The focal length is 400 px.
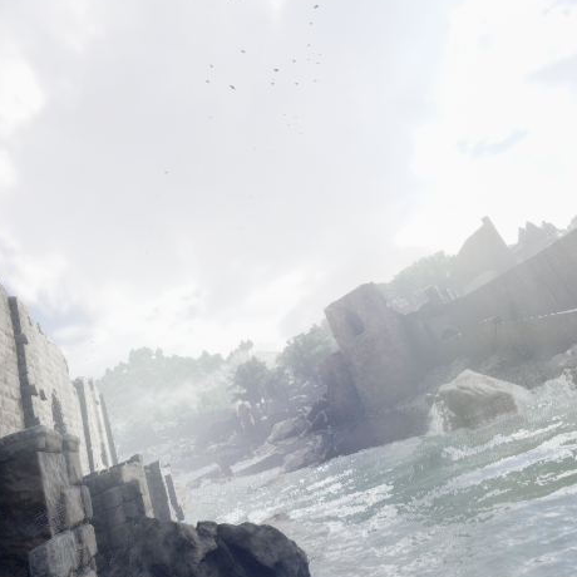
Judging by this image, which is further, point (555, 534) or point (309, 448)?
point (309, 448)

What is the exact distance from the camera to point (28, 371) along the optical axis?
13719mm

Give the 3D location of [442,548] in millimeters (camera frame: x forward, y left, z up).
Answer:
(10957, -4084, -6846)

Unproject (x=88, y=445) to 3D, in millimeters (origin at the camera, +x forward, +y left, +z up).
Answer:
(22003, 10532, -8270)

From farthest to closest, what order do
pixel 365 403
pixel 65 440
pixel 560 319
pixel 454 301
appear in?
pixel 454 301 → pixel 365 403 → pixel 560 319 → pixel 65 440

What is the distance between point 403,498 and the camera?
1767 centimetres

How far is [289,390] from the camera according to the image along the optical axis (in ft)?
251

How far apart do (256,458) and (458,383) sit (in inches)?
963

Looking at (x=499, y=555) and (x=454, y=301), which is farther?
(x=454, y=301)

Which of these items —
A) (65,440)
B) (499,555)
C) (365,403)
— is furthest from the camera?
(365,403)

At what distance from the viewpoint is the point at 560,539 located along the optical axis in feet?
31.5

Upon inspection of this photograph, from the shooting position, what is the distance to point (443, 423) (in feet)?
83.7

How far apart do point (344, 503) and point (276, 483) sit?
519 inches

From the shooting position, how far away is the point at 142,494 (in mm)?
12775

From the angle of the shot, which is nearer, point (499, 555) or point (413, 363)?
point (499, 555)

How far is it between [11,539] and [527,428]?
21816mm

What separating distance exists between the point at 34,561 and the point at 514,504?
13.4 metres

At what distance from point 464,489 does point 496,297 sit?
2962 cm

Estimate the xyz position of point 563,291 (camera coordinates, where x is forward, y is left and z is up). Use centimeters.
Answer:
(3471, -2416, -23)

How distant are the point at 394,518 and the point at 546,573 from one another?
6.75 metres

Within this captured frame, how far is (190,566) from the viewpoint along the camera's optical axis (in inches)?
332

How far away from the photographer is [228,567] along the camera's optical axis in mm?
8821

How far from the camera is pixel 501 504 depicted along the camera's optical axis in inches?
516
